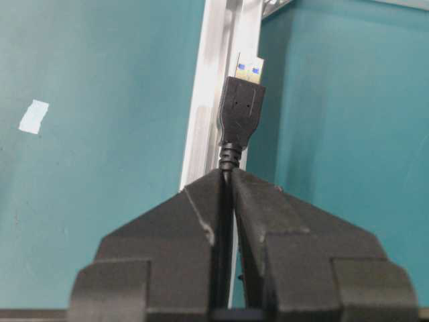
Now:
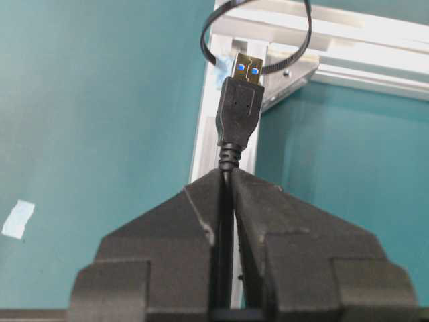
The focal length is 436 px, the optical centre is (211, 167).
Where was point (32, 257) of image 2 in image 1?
[48, 151]
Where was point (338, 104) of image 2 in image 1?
[336, 13]
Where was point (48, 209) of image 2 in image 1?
[61, 108]
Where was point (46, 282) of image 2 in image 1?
[62, 172]
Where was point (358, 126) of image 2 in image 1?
[355, 34]
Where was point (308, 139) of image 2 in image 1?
[307, 46]
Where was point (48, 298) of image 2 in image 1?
[64, 186]
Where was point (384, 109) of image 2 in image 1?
[381, 19]
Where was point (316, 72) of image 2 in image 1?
out of view
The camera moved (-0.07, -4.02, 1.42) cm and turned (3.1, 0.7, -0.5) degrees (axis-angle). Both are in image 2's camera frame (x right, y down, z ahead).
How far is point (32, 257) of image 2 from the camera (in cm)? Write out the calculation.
Same point in image 1: (48, 151)
Lens distortion: small
With the camera's turn undone = (48, 151) rotated by (-3.1, -0.7, 0.5) degrees = (42, 173)
Shift in y = 173 - 257 = -84 px
Pixels from centre = 173 - 167 = 6 px
Depth = (focal length * move down - pixels from centre * move ahead) / shift = (436 * (-4.02) - 6 * 1.42) / (-84) = (-1752.72 - 8.52) / (-84) = -1761.24 / (-84) = 21.0 cm
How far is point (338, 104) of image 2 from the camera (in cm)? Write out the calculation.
Same point in image 1: (336, 13)
Lens distortion: small
With the camera's turn undone = (336, 13) rotated by (-3.1, -0.7, 0.5) degrees = (329, 41)
Shift in y = 41 - 104 = -63 px
Pixels from centre = 41 - 167 = -126 px
Depth = (focal length * move down - pixels from centre * move ahead) / shift = (436 * (-4.02) - (-126) * 1.42) / (-63) = (-1752.72 - (-178.92)) / (-63) = -1573.8 / (-63) = 25.0 cm
